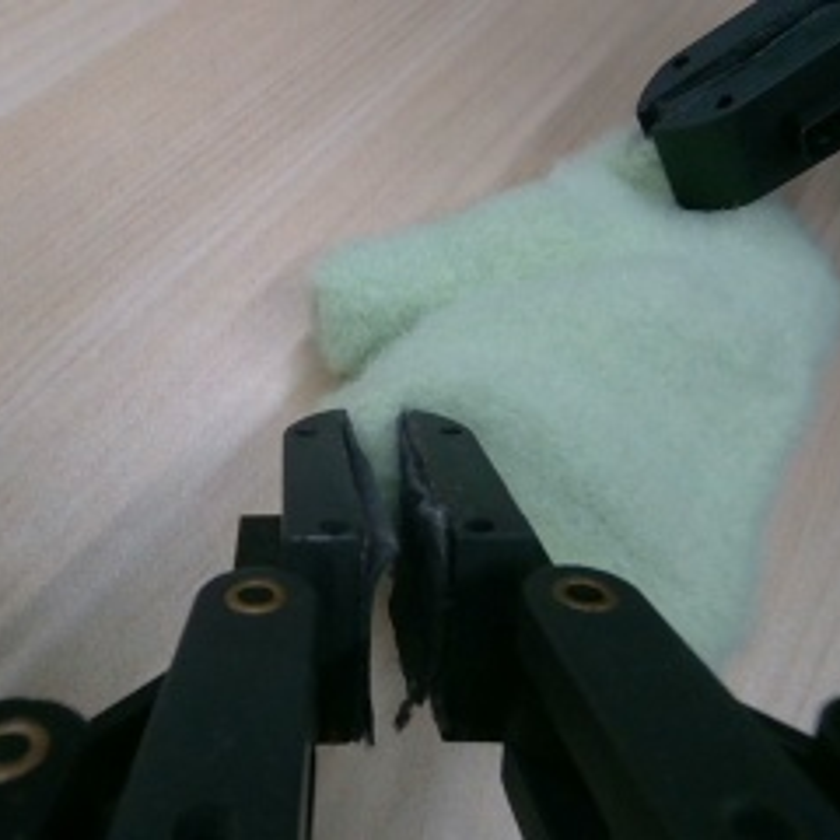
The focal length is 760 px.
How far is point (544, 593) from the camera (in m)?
0.064
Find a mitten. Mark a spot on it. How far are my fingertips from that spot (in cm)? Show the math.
Where the fingertips would meet: at (376, 470), depth ≈ 11.4 cm
Mitten: at (621, 369), depth ≈ 9.8 cm
Ahead = object depth - fingertip depth = 9.8 - 11.4 = -1.6 cm
Right of the fingertips ≈ 3.0 cm
Down from the fingertips ≈ -1.4 cm
Straight-line distance = √(ahead² + right² + down²) = √((-1.6)² + 3.0² + (-1.4)²) = 3.7 cm
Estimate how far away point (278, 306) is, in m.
0.139
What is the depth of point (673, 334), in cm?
10.1
